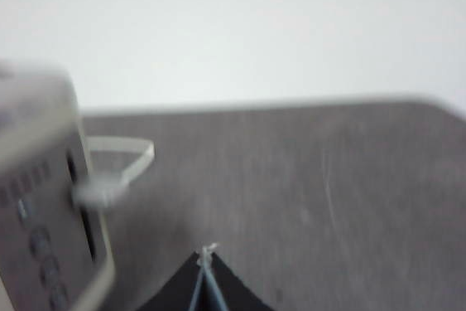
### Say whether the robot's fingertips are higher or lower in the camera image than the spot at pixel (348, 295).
higher

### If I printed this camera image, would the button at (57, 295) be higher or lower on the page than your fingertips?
lower

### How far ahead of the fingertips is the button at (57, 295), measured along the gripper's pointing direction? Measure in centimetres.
6.3 centimetres

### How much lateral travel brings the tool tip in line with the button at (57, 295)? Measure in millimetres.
left: 88 millimetres

